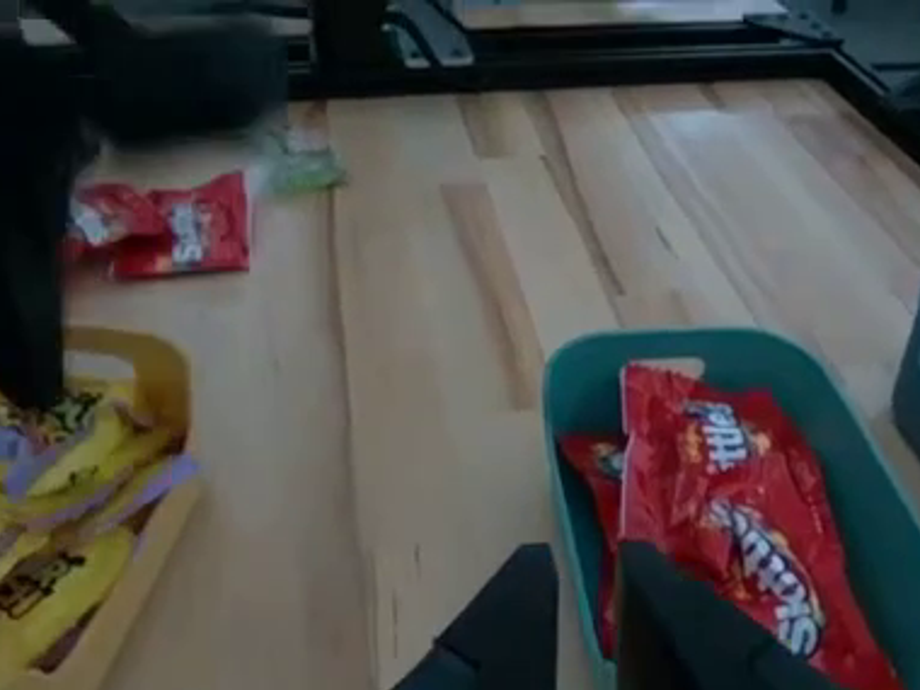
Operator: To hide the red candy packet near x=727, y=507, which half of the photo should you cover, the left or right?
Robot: right
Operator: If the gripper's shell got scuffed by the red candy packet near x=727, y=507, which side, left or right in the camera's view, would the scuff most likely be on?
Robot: right
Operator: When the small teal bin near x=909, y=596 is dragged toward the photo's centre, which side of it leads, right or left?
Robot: left
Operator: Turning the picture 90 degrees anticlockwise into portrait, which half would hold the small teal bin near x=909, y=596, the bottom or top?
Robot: top
